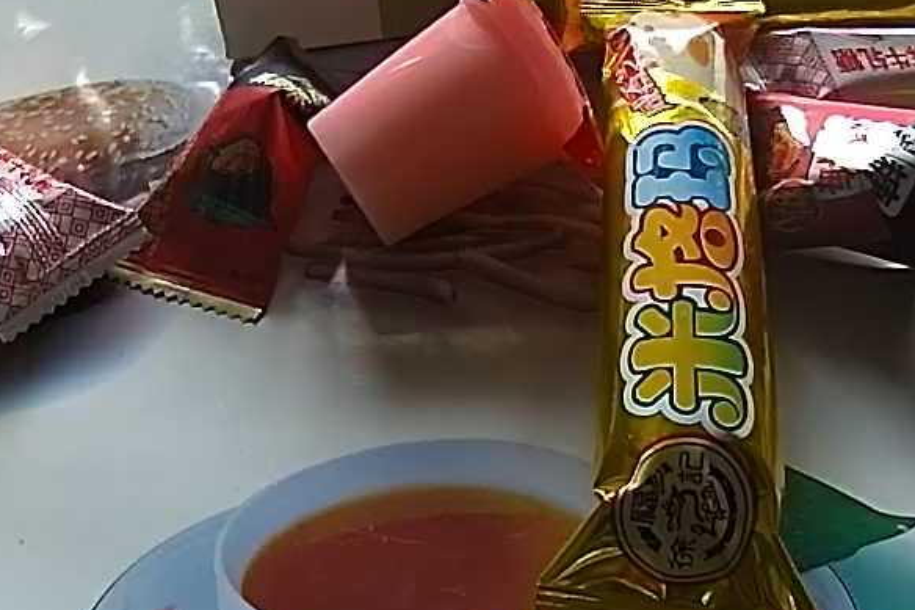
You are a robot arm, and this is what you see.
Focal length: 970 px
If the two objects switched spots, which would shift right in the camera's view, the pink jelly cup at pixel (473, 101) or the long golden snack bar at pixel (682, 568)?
The pink jelly cup
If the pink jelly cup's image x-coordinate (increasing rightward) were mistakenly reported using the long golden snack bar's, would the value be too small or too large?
Too large
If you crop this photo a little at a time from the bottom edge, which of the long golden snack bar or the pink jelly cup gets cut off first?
The long golden snack bar
